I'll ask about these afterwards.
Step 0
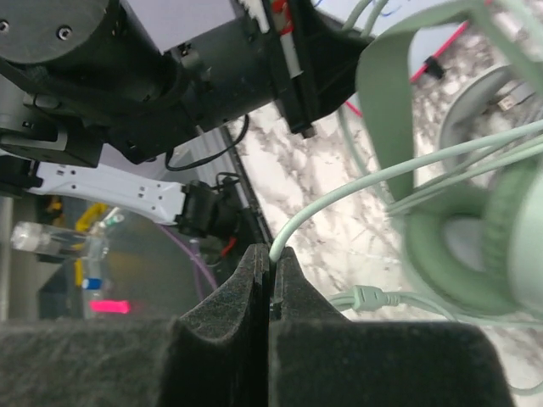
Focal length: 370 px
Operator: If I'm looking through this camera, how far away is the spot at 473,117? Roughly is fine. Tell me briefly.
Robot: Somewhere near 45 centimeters.
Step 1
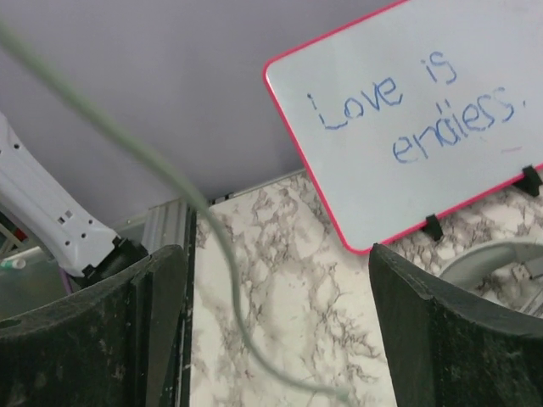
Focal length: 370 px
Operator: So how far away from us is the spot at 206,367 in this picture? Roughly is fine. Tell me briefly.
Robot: Somewhere near 46 centimeters.
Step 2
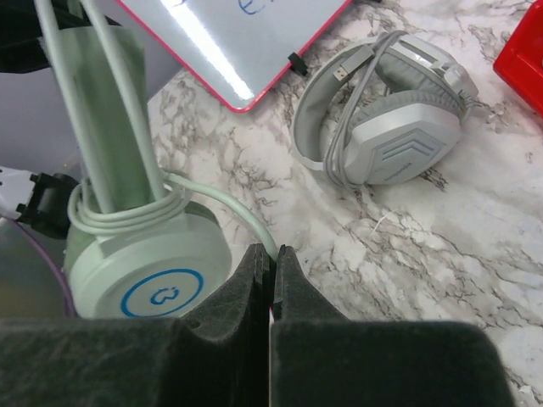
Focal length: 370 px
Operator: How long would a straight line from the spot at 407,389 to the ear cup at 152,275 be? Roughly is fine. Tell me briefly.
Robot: My estimate is 20 centimeters.
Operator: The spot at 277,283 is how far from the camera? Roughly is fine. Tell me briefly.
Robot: The spot at 277,283 sits about 10 centimeters away.
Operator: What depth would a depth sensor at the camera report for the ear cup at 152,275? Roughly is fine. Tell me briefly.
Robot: The camera is 21 centimeters from the ear cup at 152,275.
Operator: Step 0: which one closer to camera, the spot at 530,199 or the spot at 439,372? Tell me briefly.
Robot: Looks like the spot at 439,372.
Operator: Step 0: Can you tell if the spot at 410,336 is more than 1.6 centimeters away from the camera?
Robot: Yep
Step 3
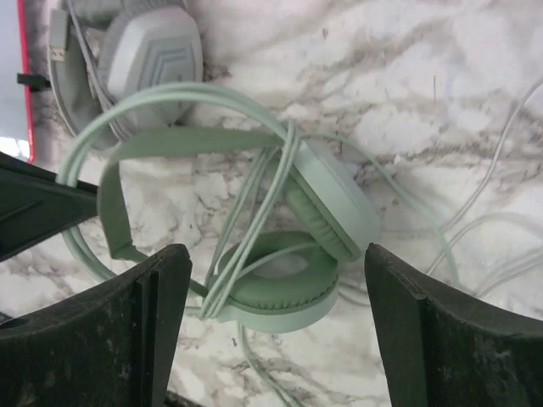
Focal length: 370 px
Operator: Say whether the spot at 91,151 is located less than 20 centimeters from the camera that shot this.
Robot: Nope
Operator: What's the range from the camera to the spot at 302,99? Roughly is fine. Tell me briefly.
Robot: The camera is 35 centimeters from the spot at 302,99.
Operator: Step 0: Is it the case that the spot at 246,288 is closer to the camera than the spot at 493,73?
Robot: Yep
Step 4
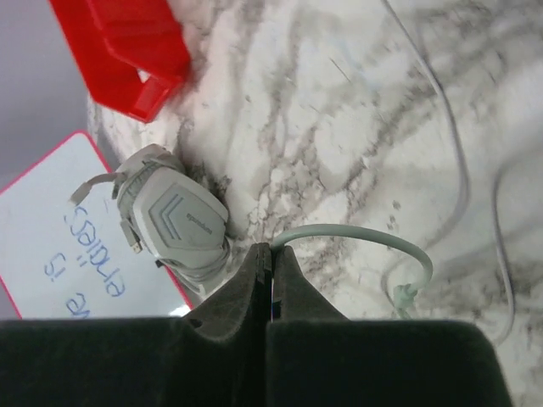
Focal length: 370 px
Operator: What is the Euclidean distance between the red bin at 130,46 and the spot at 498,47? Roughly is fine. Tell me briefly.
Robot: approx 30 centimeters
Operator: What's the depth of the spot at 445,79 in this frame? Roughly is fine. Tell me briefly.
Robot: Its depth is about 20 centimeters.
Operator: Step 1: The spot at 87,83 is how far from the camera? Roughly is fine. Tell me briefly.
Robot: About 64 centimeters from the camera.
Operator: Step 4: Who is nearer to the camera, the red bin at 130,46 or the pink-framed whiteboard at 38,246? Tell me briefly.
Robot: Looks like the red bin.
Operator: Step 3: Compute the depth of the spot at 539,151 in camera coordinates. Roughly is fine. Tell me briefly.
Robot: Somewhere near 27 centimeters.
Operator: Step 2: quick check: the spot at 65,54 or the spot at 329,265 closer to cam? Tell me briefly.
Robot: The closer one is the spot at 65,54.
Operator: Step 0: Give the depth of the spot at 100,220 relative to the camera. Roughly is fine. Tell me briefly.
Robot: 103 centimeters or so.
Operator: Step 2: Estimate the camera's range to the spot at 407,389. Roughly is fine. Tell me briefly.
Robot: About 3 centimeters.
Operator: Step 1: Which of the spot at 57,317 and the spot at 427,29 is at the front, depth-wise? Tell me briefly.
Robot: That would be the spot at 57,317.
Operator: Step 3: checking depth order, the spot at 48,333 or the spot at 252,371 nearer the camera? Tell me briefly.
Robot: Going with the spot at 48,333.
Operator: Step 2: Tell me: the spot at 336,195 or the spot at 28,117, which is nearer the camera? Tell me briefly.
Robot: The spot at 336,195, it seems.
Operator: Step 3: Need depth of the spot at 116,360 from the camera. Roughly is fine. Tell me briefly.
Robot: Looks like 9 centimeters.
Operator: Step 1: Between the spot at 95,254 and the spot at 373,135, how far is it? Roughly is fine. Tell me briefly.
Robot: The distance is about 38 centimeters.
